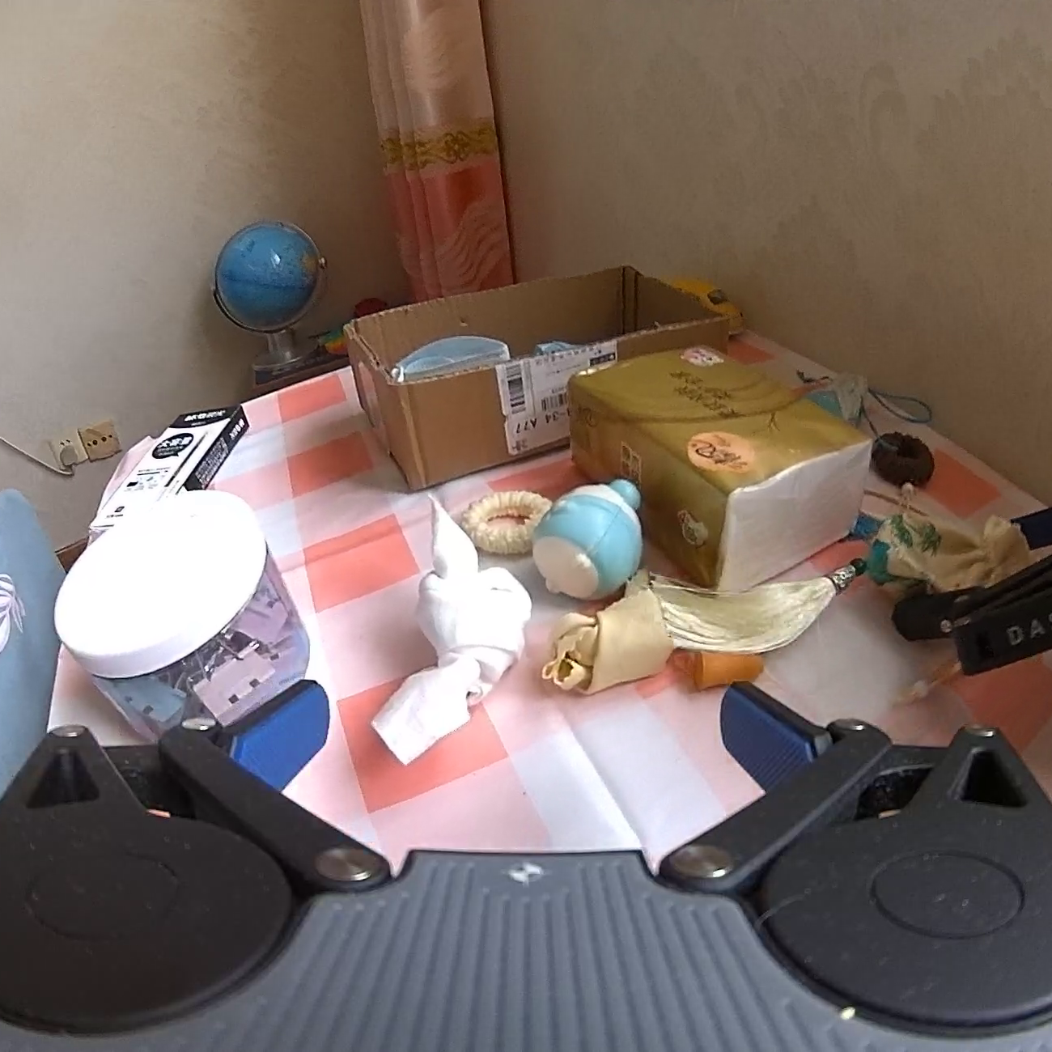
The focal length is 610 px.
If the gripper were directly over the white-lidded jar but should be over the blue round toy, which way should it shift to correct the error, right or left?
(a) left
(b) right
b
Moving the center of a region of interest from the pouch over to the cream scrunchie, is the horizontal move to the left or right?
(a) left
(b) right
a
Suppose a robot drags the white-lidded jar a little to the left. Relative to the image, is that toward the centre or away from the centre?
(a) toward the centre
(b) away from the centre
b
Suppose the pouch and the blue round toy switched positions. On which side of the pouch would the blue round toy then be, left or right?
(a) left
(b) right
b
